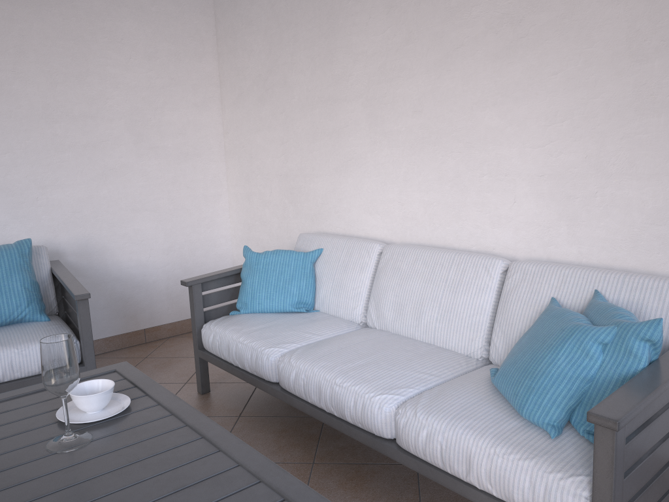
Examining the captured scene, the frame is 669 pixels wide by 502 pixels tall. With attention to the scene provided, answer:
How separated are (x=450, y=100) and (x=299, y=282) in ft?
3.67

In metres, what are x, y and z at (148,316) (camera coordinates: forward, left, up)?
(3.83, 1.23, -0.43)

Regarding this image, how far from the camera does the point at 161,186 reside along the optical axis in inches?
149

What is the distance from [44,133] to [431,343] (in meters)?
2.51

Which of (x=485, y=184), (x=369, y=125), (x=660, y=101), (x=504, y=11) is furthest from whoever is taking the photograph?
(x=369, y=125)

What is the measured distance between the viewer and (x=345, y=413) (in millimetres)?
2014

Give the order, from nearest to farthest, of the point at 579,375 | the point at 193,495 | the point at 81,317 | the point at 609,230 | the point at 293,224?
the point at 193,495 < the point at 579,375 < the point at 609,230 < the point at 81,317 < the point at 293,224

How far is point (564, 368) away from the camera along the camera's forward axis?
62.3 inches

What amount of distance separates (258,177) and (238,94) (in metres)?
0.57

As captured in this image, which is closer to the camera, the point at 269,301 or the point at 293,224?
the point at 269,301

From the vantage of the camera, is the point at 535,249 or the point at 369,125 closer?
the point at 535,249

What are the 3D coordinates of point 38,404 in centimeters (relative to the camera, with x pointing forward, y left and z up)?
(177, 91, -47)

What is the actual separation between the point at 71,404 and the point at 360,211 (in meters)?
1.74

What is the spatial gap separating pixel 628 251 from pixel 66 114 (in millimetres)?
3041

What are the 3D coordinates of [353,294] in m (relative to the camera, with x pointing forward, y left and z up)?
(2.73, -0.09, -0.20)

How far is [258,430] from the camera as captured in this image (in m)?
2.55

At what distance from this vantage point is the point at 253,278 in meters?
2.91

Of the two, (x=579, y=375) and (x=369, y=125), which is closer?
(x=579, y=375)

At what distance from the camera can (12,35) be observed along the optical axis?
318cm

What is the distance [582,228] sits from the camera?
2.12 metres

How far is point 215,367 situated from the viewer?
3.33 metres

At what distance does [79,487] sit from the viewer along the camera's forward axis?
1.30 metres

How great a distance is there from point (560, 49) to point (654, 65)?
0.34 meters
